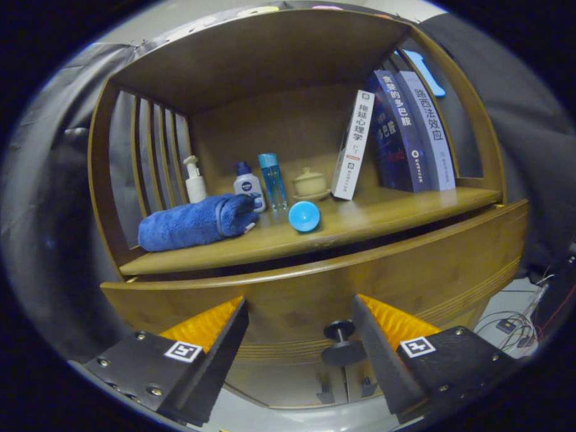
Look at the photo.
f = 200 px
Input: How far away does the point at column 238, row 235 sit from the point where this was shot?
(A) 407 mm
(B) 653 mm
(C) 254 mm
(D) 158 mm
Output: C
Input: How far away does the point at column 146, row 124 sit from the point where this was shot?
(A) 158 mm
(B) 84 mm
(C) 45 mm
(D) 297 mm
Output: D
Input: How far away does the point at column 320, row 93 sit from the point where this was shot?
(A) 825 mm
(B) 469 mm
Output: B
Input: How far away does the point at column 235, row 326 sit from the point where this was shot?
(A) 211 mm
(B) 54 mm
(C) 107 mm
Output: C
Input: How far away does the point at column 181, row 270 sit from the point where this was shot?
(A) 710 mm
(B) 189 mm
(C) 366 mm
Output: B
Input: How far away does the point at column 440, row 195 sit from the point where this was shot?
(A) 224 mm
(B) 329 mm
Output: A
